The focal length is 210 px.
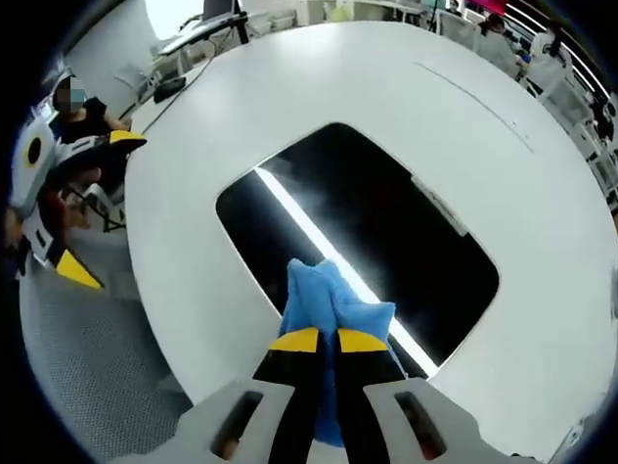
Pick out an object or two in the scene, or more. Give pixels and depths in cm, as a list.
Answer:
- crumpled blue cleaning cloth (327, 304): 11.2 cm

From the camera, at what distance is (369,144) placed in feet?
0.598

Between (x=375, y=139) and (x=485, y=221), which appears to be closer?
(x=485, y=221)

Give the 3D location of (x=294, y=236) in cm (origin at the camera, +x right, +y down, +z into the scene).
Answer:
(-1.1, 0.3, 15.6)

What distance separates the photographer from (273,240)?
0.513 ft

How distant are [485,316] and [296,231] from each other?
0.584 ft

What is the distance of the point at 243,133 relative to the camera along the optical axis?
0.216 meters

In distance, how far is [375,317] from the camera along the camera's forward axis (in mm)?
108

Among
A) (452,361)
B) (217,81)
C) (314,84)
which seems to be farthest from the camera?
(217,81)

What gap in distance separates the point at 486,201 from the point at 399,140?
0.115m

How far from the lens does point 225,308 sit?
5.71 inches

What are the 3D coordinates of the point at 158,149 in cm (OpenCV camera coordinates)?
(-23.7, -12.9, 24.0)

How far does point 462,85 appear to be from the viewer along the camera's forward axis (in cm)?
24.3

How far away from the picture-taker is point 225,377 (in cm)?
12.4

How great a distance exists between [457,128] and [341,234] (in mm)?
221

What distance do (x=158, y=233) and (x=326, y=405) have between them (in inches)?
8.58

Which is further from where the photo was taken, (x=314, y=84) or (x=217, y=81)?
(x=217, y=81)

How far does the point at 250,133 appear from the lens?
0.703 feet
